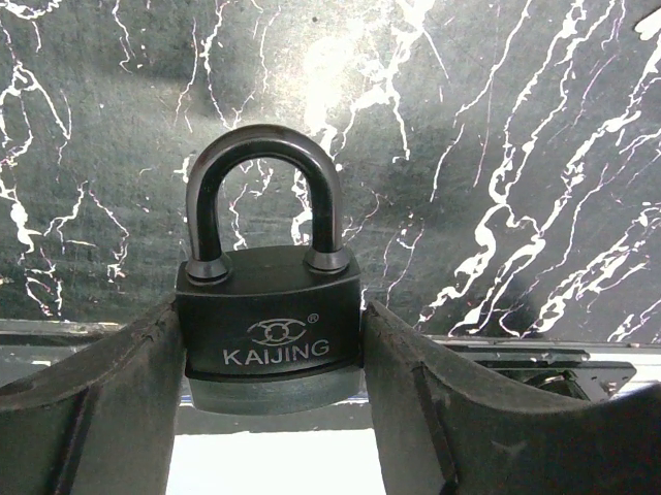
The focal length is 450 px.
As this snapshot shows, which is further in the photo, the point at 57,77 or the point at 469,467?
the point at 57,77

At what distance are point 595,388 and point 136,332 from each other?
0.495 meters

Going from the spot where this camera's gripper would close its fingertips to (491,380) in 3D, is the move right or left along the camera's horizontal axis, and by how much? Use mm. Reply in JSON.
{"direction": "right", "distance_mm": 47}

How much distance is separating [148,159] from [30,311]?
14.8 centimetres

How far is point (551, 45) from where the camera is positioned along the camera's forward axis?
25.9 centimetres

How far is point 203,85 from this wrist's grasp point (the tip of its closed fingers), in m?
0.137

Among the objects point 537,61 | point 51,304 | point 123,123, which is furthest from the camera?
point 51,304

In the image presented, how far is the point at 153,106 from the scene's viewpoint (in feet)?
0.738

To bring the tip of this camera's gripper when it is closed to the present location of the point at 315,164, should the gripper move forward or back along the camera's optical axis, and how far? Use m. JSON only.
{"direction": "back", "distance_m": 0.033}

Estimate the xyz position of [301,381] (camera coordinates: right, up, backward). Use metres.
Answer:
(-0.009, -0.040, -0.132)

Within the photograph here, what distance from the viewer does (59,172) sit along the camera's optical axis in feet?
0.766

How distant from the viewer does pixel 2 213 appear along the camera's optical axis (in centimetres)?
24.0

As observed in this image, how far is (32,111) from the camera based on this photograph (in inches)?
8.32

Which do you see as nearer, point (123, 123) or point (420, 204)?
point (123, 123)

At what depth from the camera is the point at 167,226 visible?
27.1cm

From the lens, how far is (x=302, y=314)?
0.410 feet

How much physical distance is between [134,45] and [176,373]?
0.548 ft

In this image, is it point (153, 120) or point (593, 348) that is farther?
point (593, 348)

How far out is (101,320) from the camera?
1.000 feet

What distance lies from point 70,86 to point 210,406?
176 millimetres

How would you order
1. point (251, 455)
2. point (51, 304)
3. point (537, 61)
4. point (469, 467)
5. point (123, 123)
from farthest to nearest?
point (251, 455) → point (51, 304) → point (537, 61) → point (123, 123) → point (469, 467)

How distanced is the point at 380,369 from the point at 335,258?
0.109 ft

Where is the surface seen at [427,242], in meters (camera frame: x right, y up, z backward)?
(0.068, 0.003, -0.329)

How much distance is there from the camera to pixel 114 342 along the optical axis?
0.313ft

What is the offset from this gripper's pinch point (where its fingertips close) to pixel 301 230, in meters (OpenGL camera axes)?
(-0.001, 0.030, -0.148)

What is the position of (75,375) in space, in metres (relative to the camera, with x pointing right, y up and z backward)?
(-0.046, -0.023, -0.075)

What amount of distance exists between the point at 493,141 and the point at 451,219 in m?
0.058
